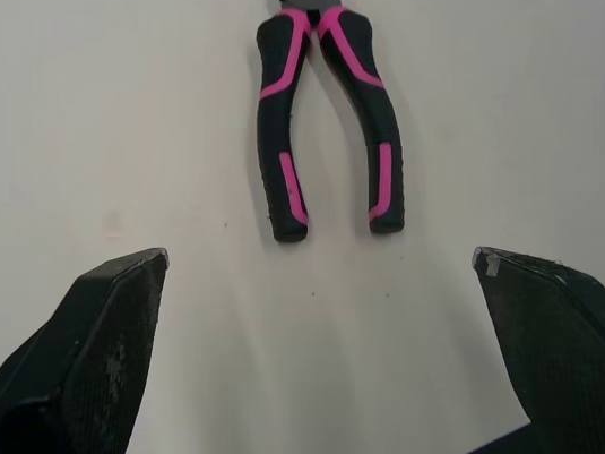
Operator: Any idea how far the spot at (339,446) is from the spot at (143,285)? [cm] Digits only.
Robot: 10.1
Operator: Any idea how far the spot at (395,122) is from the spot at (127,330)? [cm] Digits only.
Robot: 12.9
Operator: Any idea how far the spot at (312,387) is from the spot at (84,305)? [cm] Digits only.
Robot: 10.5
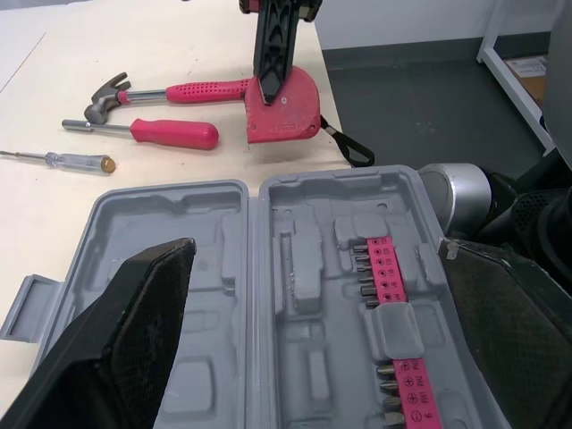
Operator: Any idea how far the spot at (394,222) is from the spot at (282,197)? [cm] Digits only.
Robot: 8.3
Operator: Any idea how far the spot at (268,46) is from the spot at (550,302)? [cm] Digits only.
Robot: 23.2
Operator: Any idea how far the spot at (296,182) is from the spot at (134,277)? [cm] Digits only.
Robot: 19.8
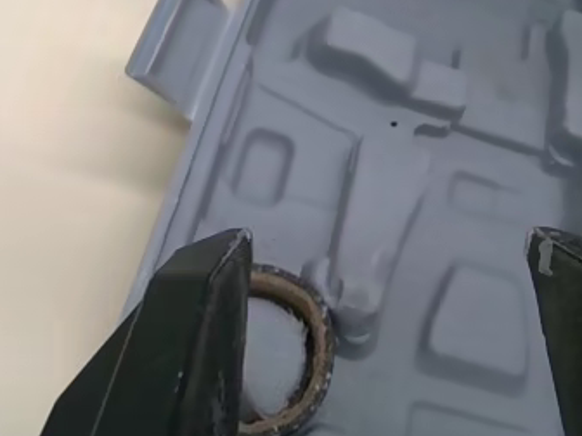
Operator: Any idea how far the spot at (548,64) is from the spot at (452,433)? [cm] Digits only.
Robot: 12.4
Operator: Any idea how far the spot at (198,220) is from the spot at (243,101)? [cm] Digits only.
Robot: 4.0
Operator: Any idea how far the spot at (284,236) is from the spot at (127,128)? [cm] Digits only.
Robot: 5.8
